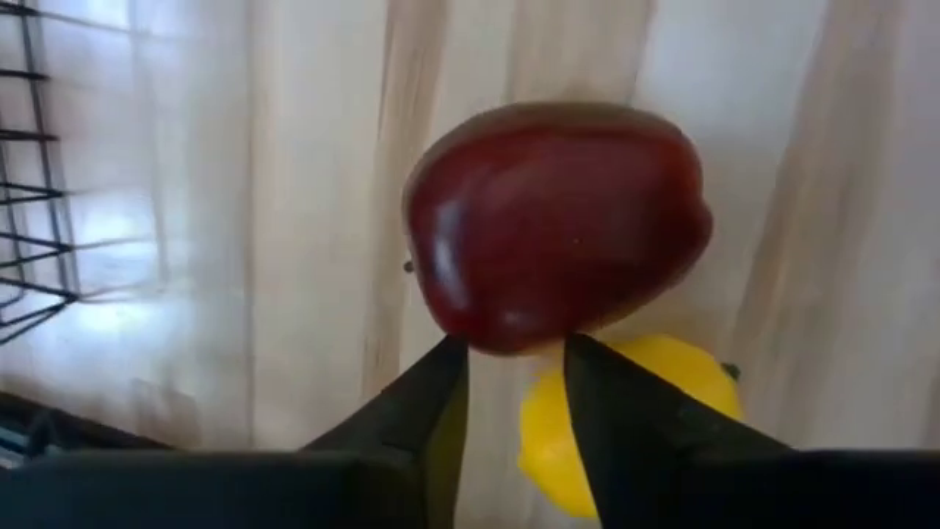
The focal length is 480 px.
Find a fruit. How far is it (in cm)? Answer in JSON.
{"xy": [560, 218], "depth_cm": 10.1}
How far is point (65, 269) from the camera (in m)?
0.228
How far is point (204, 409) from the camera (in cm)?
22.7
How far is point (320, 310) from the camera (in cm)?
19.5
